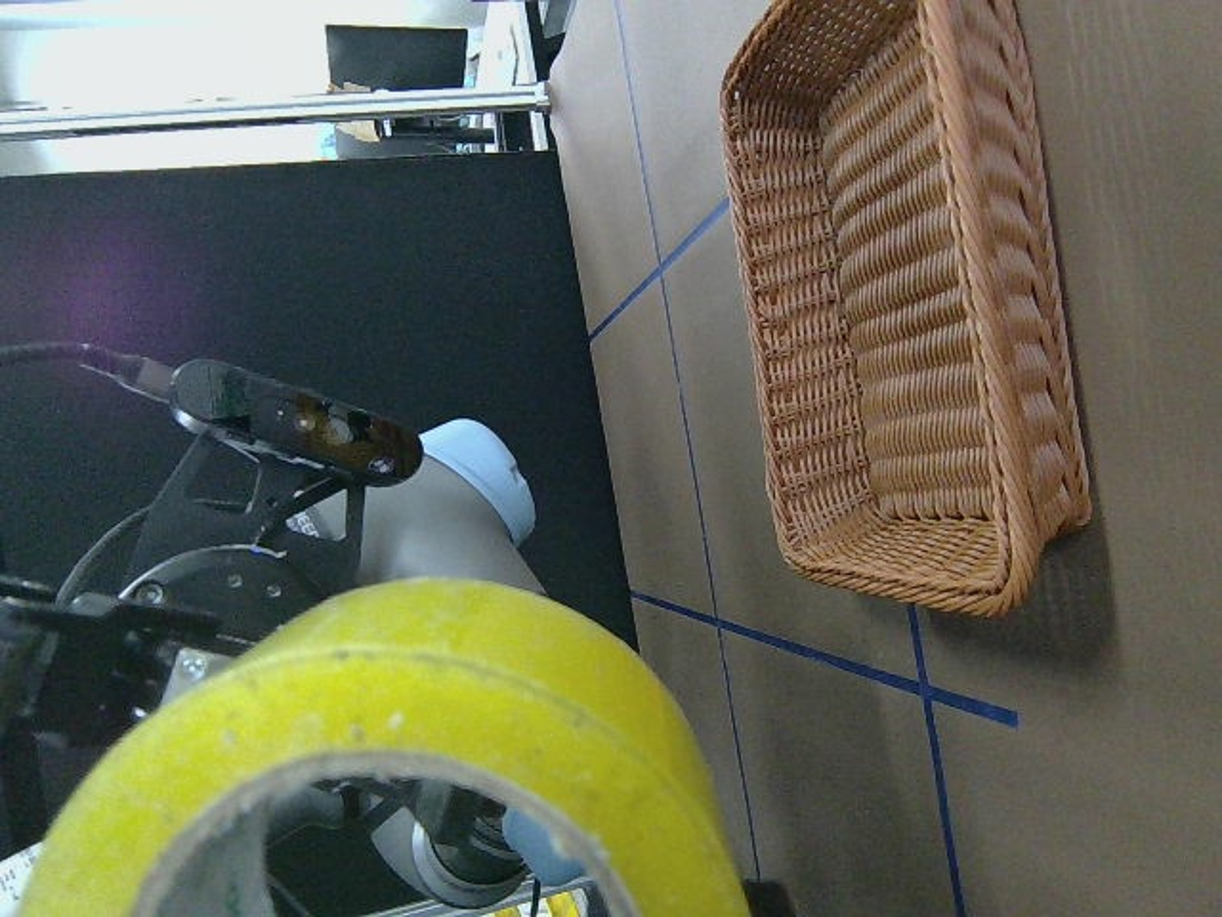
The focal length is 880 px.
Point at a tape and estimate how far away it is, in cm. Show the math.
Pixel: (461, 682)
Opposite edges: (115, 747), (697, 747)
Span in the image = 697 − 115 = 582 px
Actual span ≈ 7.4 cm
Distance = focal length × actual span ÷ span in the image = 880 × 7.4 ÷ 582 = 11.2 cm
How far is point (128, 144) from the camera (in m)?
1.35
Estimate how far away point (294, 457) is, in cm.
34.0
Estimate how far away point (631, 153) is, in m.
1.02
